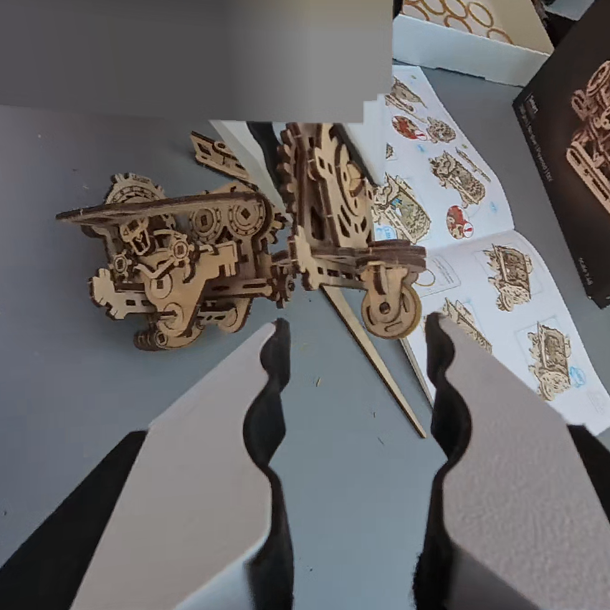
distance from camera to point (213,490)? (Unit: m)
0.080
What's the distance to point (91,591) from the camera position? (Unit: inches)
2.6
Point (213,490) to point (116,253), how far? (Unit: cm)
15.1
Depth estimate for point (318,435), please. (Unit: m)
0.237
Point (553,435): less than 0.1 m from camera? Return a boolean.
true
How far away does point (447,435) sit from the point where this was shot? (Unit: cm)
10.4
